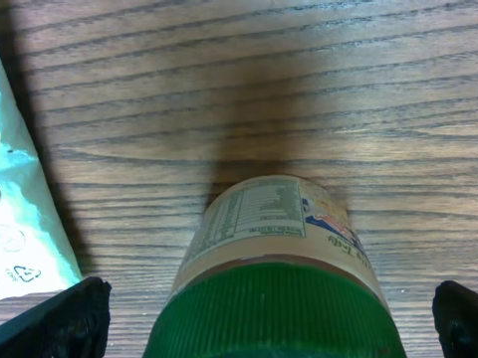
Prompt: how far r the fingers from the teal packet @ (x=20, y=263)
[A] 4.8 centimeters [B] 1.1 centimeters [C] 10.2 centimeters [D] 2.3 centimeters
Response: C

